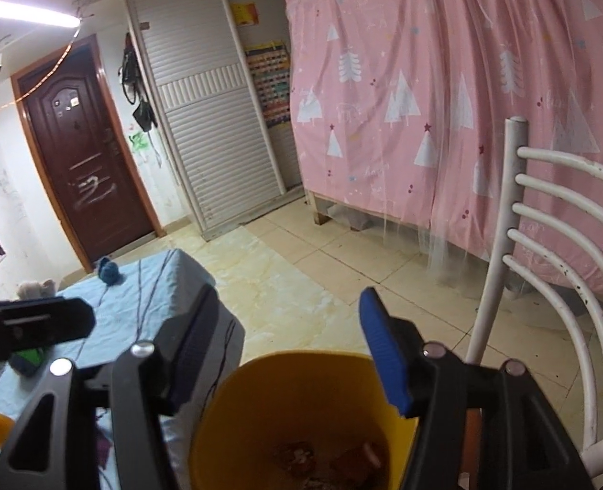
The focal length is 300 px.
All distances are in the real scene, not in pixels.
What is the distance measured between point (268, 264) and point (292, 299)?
1.258 ft

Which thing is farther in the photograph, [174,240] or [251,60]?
[174,240]

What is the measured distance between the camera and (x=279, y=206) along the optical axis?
242.1cm

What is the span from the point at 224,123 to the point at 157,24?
37.13 inches

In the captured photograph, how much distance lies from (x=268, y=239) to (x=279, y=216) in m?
0.341

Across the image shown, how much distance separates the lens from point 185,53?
163.2 cm

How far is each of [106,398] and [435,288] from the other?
132.5 cm

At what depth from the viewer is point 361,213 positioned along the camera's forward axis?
5.463 ft

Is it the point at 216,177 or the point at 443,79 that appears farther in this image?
the point at 216,177

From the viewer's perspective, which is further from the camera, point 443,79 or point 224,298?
point 224,298

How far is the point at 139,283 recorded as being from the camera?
0.333 metres

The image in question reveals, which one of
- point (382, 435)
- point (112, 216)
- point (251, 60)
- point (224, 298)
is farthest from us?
point (112, 216)

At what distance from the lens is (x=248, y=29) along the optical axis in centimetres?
182.4

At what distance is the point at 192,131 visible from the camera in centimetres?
186.6

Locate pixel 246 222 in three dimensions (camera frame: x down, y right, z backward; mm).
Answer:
(-180, -433, -2317)

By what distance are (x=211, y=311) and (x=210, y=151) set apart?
2099mm

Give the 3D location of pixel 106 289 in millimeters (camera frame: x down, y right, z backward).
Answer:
(67, -266, -337)

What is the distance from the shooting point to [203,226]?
7.076ft

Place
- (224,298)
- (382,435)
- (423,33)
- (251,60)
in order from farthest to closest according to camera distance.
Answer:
(251,60) > (224,298) > (423,33) > (382,435)

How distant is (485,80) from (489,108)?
0.325 feet

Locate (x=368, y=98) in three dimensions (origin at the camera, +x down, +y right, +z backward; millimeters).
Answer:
(-673, 319, -1223)

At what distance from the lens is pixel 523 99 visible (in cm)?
67.9

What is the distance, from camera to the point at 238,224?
2.290 m
